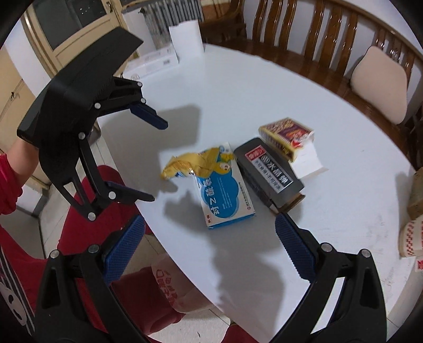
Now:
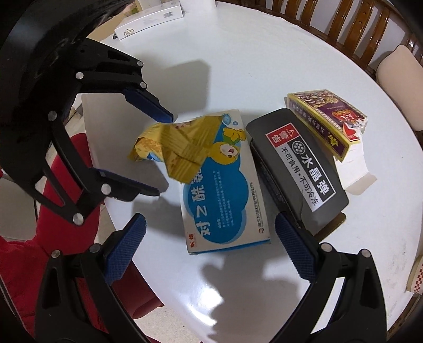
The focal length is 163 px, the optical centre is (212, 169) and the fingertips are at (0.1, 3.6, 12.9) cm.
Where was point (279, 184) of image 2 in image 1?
[255, 181]
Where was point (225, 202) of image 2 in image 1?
[225, 194]
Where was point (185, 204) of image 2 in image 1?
[202, 198]
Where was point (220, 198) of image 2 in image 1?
[222, 192]
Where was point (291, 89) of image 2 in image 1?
[264, 121]
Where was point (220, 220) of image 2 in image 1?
[224, 205]
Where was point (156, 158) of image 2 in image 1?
[182, 175]
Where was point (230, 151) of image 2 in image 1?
[225, 166]
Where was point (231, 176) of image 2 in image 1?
[227, 180]
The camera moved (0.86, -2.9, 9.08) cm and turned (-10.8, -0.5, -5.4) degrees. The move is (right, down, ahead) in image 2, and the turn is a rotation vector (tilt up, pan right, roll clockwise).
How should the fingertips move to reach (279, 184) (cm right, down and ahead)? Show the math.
In image 1: (255, 181)
Lens distortion: small
Corrected for the turn = (255, 181) rotated by (10.8, 0.5, 5.4) degrees = (257, 154)
Disparity in y = 154 − 184 = -30 px
Pixels from centre = 154 − 169 = -15 px
Depth = (focal length × move down − pixels from centre × move ahead) / disparity = (163 × (-2.9) − (-15) × 9.08) / (-30) = (-472.7 − (-136.2)) / (-30) = -336.5 / (-30) = 11.2 cm
Right of the camera ≈ 4.9 cm
Down from the camera ≈ 1.1 cm
Offset = (right, down, depth) − fingertips = (4.9, 1.1, 11.2) − (0.1, 3.6, 12.9) = (4.8, -2.5, -1.7) cm
If I closed now, would that point be between the fingertips? no
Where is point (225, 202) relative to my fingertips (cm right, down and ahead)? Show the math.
In image 1: (225, 194)
Lens distortion: small
Corrected for the turn = (225, 194) rotated by (10.8, 0.5, 5.4) degrees = (225, 164)
Disparity in y = 164 − 202 = -38 px
Pixels from centre = 164 − 169 = -5 px
Depth = (focal length × move down − pixels from centre × move ahead) / disparity = (163 × (-2.9) − (-5) × 9.08) / (-38) = (-472.7 − (-45.4)) / (-38) = -427.3 / (-38) = 11.2 cm
Right of the camera = (x − centre x) × depth / focal length = (225 − 212) × 11.2 / 163 = 0.9 cm
Down from the camera = (y − centre y) × depth / focal length = (202 − 169) × 11.2 / 163 = 2.3 cm
Offset = (right, down, depth) − fingertips = (0.9, 2.3, 11.2) − (0.1, 3.6, 12.9) = (0.8, -1.3, -1.7) cm
If I closed now, would that point be between the fingertips? maybe
